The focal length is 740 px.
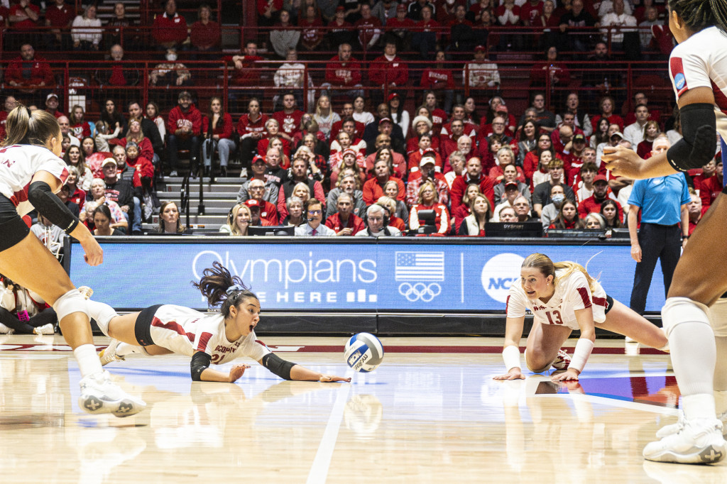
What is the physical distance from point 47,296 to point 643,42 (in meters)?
15.7

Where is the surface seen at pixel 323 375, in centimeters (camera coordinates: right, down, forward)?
(-29, 96, 534)

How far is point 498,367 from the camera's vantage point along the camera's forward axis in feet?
20.7

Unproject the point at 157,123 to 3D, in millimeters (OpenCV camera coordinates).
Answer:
(-4016, -2310, 14477)

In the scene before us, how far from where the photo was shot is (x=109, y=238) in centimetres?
912

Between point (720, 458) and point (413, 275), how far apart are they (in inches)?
237

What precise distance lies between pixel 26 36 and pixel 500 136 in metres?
11.1

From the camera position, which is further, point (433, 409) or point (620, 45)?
point (620, 45)

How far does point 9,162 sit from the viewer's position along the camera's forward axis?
389 cm

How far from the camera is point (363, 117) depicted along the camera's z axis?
575 inches

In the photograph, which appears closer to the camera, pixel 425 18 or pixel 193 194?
pixel 193 194

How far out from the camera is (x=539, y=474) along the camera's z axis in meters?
2.91

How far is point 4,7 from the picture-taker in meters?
17.1

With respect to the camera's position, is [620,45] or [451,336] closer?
[451,336]

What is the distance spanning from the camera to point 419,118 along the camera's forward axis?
13.8 m

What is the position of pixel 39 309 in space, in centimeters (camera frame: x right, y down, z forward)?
(-410, 85, 937)

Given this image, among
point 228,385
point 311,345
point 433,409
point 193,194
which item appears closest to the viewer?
point 433,409

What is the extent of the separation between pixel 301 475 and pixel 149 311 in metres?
2.93

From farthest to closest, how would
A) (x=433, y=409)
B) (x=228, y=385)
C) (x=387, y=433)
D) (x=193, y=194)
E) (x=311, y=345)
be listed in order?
(x=193, y=194) → (x=311, y=345) → (x=228, y=385) → (x=433, y=409) → (x=387, y=433)

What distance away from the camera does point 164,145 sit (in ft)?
47.3

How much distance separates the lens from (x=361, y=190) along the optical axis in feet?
38.1

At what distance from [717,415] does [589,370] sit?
2451 millimetres

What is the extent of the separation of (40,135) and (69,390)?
71.4 inches
